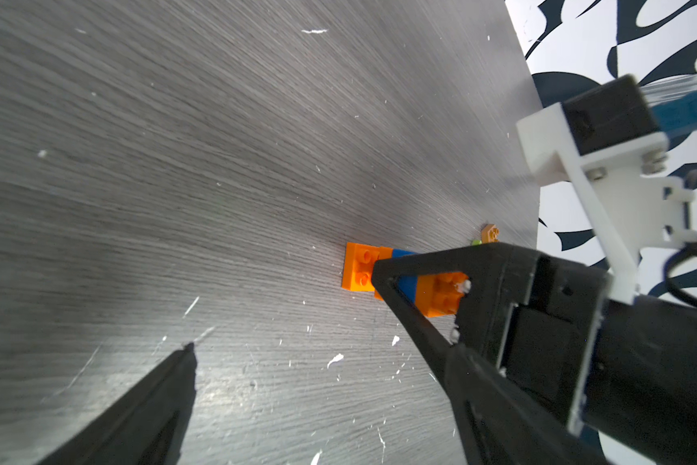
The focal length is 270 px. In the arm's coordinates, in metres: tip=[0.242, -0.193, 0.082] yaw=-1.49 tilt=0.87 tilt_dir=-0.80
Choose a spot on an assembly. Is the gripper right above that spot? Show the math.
Assembly: at (361, 268)
Going straight down, the gripper lands at: (227, 318)
Gap right in the picture: about 0.098 m
Gap up in the picture: about 0.016 m
Picture right, in the arm's axes = (cos(yaw), sin(yaw)) = (cos(-1.49), sin(-1.49)) = (0.081, -0.997)
Picture up, in the arm's axes = (-sin(yaw), cos(yaw)) = (0.997, 0.081)
Move = gap right * picture right + gap up * picture up = 0.098 * (0.081, -0.997) + 0.016 * (0.997, 0.081) = (0.024, -0.096) m
New position = tip + move = (0.242, -0.193) + (0.024, -0.096) = (0.266, -0.289) m
Distance to move = sqrt(0.024^2 + (-0.096)^2) = 0.099 m
Lined up (within 0.02 m)? 0.099 >= 0.02, so no
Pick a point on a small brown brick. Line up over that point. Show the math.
Small brown brick: at (490, 233)
Going straight down, the gripper lands at: (227, 318)
Gap right in the picture: about 0.386 m
Gap up in the picture: about 0.035 m
Picture right, in the arm's axes = (cos(yaw), sin(yaw)) = (cos(-1.49), sin(-1.49)) = (0.081, -0.997)
Picture up, in the arm's axes = (-sin(yaw), cos(yaw)) = (0.997, 0.081)
Move = gap right * picture right + gap up * picture up = 0.386 * (0.081, -0.997) + 0.035 * (0.997, 0.081) = (0.066, -0.382) m
New position = tip + move = (0.242, -0.193) + (0.066, -0.382) = (0.308, -0.575) m
Distance to move = sqrt(0.066^2 + (-0.382)^2) = 0.388 m
Lined up to begin with (within 0.02 m)? 0.388 >= 0.02, so no
